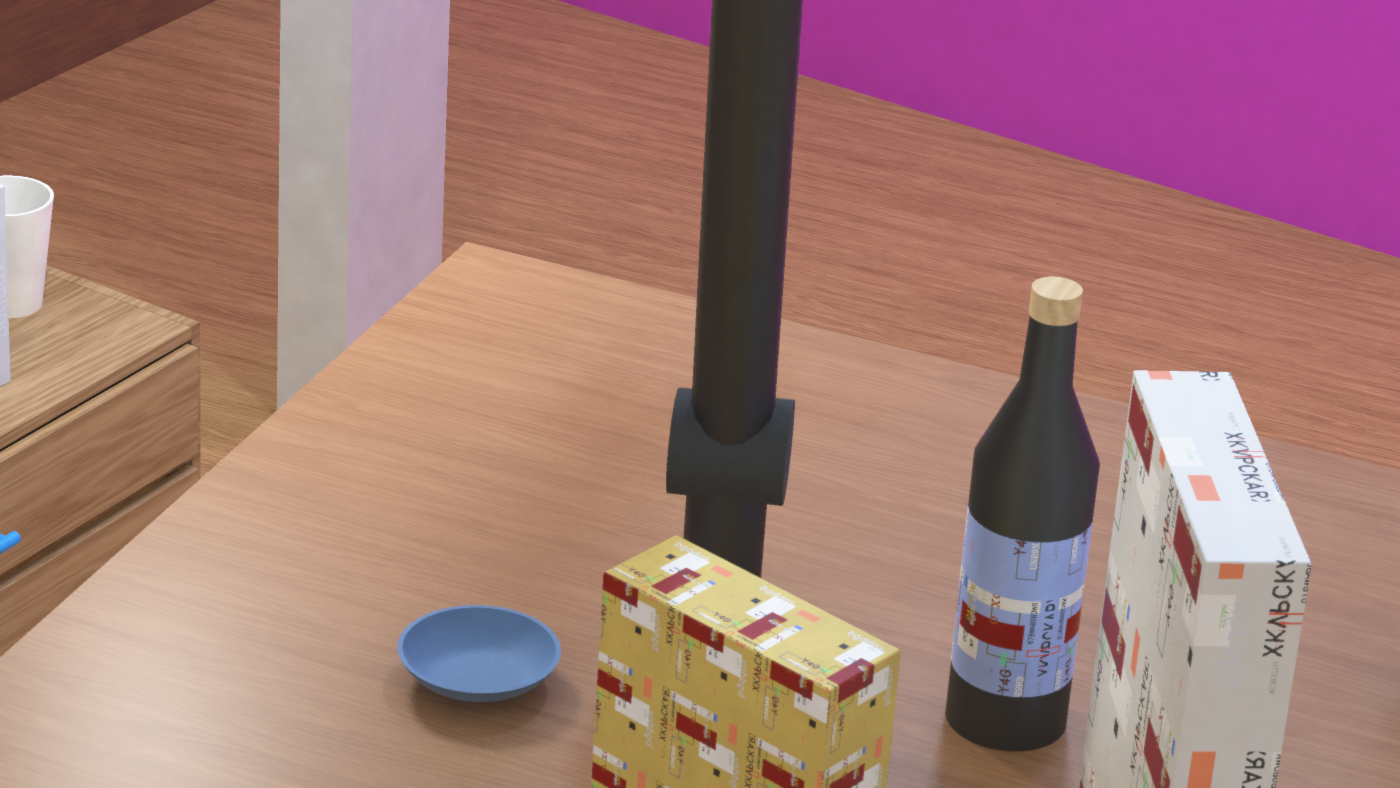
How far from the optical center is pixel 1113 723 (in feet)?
7.142

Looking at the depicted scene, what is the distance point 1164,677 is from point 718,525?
1.231 ft

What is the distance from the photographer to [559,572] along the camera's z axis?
247.3 centimetres

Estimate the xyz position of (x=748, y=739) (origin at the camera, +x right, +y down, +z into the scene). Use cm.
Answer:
(2.6, 18.7, 203.9)

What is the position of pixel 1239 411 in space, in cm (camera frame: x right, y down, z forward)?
(30.1, 1.0, 210.2)

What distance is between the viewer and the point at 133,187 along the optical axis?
16.467ft

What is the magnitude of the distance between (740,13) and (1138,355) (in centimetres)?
272.2

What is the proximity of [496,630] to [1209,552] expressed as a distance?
58.1 cm

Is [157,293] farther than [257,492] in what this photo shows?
Yes

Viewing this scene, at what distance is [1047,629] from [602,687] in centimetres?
31.7

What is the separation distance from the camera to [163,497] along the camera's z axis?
3.365 meters

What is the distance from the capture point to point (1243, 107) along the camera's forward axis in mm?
5108

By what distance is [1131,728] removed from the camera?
2.128m

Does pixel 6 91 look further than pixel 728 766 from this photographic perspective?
Yes

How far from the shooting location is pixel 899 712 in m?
2.352

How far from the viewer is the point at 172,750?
7.435 ft

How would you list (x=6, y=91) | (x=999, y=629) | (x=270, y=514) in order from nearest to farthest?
(x=999, y=629) → (x=270, y=514) → (x=6, y=91)
